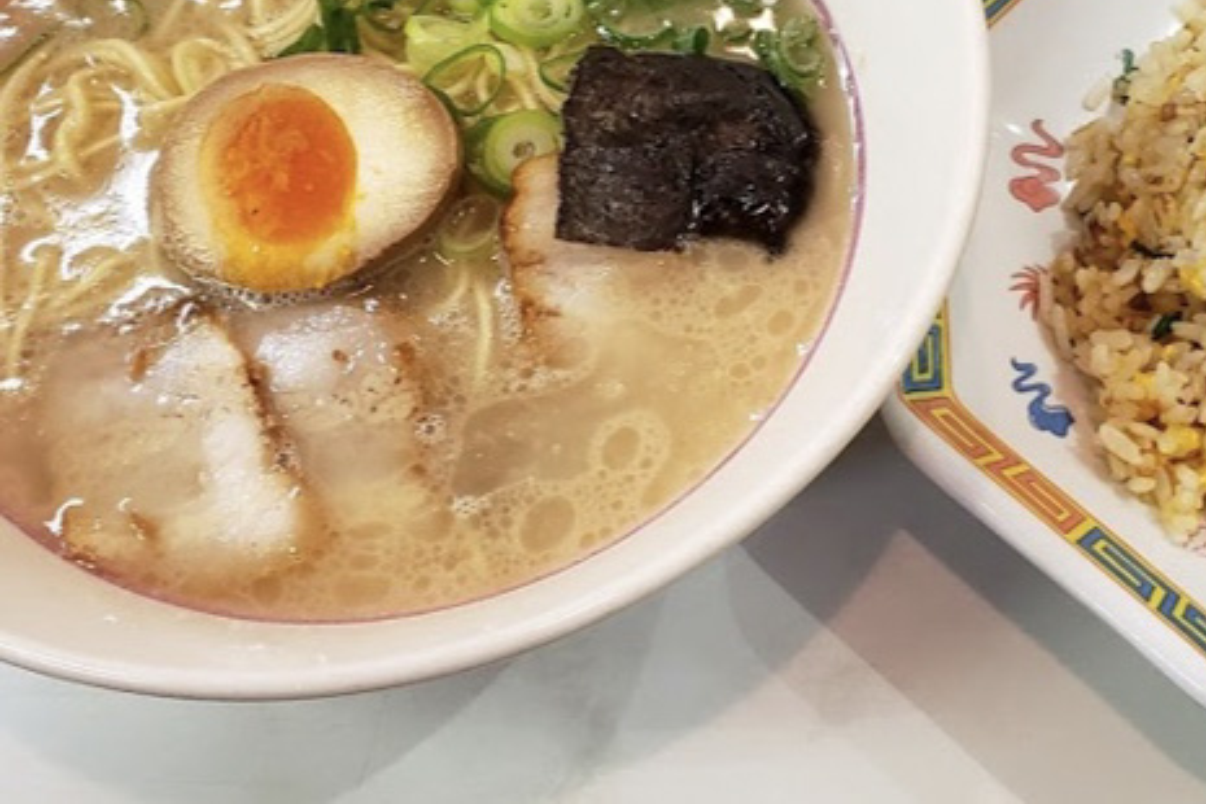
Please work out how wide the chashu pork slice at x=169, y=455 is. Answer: 42 millimetres
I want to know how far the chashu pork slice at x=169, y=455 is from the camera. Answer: 419 millimetres
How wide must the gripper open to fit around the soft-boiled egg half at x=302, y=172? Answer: 42 millimetres
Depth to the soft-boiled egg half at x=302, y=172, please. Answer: 442 millimetres
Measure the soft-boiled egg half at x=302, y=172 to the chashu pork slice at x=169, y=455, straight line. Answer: 56 millimetres
